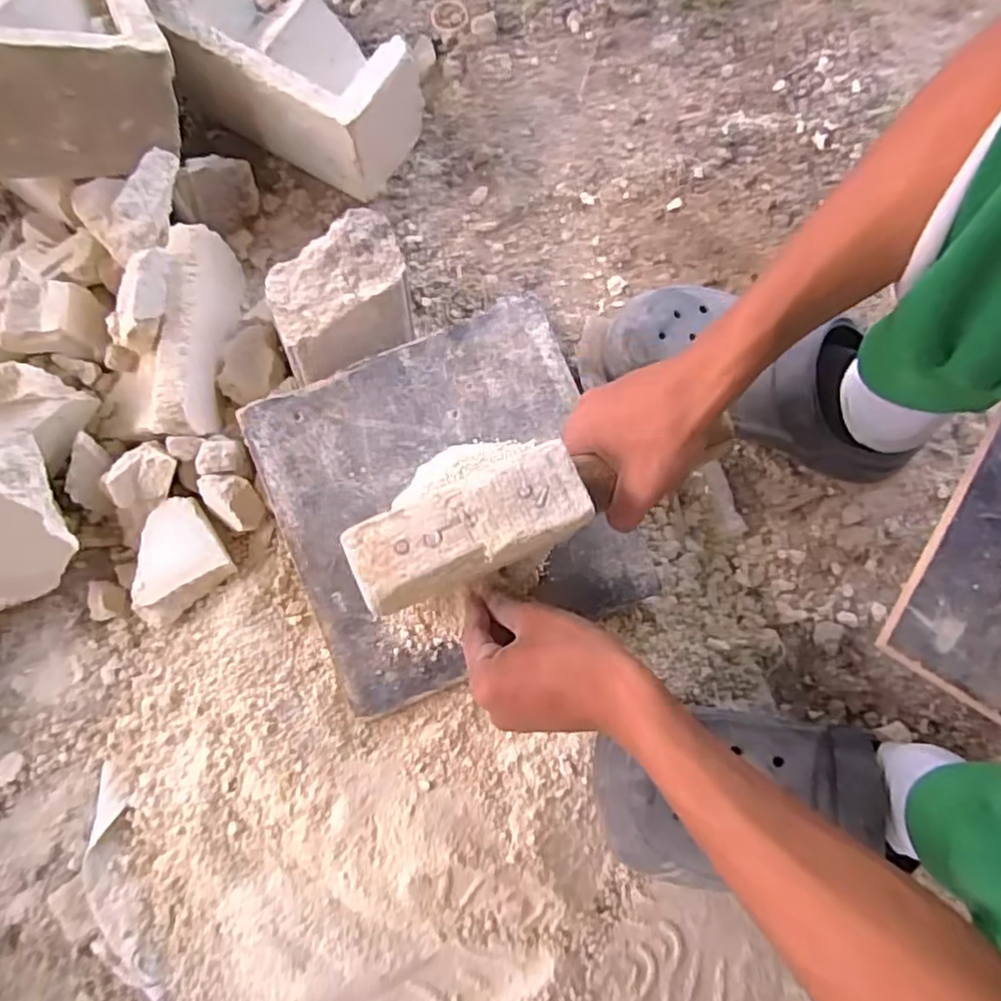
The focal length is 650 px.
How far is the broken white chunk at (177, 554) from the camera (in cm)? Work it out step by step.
Edge pixels: (131, 608), (219, 537)
Physical size ≈ 8.6 cm
Size in pixels = √((219 − 131)² + (608 − 537)²) = 113 px
Depth = focal length × physical size ÷ size in pixels = 650 × 8.6 ÷ 113 = 49.5 cm
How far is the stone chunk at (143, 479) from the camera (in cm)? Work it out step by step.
Edge pixels: (102, 477), (174, 476)
Physical size ≈ 5.6 cm
Size in pixels = √((174 − 102)² + (477 − 476)²) = 72 px
Depth = focal length × physical size ÷ size in pixels = 650 × 5.6 ÷ 72 = 50.6 cm
